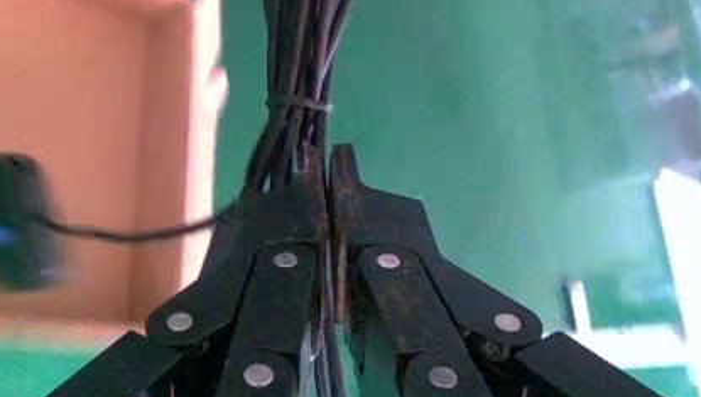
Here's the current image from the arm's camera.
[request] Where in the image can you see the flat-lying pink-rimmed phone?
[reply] no flat-lying pink-rimmed phone visible
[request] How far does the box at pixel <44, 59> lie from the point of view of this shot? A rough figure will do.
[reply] 17 in
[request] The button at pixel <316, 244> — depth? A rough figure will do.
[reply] not in view
